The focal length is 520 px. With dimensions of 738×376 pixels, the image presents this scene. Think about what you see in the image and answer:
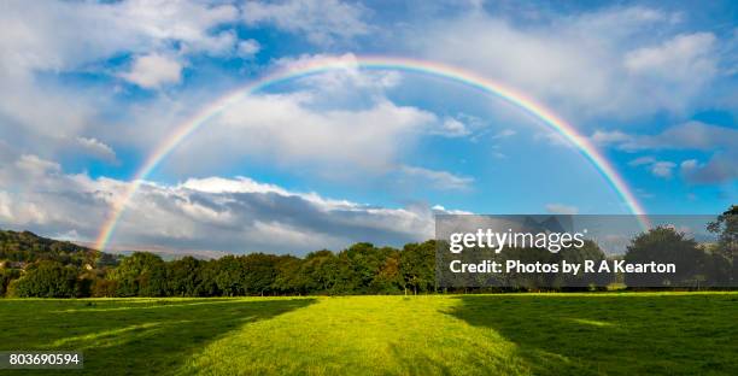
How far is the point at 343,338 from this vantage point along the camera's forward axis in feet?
97.2

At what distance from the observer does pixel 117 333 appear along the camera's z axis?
3212cm

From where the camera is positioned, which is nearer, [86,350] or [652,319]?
[86,350]

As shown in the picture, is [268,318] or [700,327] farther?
[268,318]

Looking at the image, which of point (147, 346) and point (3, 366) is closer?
point (3, 366)

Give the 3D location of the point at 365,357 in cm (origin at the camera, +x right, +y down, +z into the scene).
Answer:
(-13, 739, 2255)

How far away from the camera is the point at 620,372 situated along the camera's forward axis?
18625 mm

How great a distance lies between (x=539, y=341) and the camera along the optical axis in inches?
1058

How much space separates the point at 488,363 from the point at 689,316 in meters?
23.8

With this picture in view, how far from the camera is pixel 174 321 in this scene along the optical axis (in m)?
42.2

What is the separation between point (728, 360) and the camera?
2014 centimetres

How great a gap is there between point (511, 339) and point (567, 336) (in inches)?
120

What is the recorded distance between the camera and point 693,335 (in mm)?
27312

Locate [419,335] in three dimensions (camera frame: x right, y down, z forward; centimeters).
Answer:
(291, 859, 3005)

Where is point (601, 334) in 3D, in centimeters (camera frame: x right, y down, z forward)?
(1280, 808, 2850)

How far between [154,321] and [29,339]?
13.1 m

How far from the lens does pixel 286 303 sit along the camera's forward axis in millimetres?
78125

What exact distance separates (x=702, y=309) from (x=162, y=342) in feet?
132

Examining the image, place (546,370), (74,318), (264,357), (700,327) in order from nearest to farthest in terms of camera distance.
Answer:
(546,370), (264,357), (700,327), (74,318)

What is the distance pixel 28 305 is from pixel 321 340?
6600cm

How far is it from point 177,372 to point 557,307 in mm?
39811

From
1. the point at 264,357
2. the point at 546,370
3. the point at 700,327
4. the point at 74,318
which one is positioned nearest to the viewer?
the point at 546,370

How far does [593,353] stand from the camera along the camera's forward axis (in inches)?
886
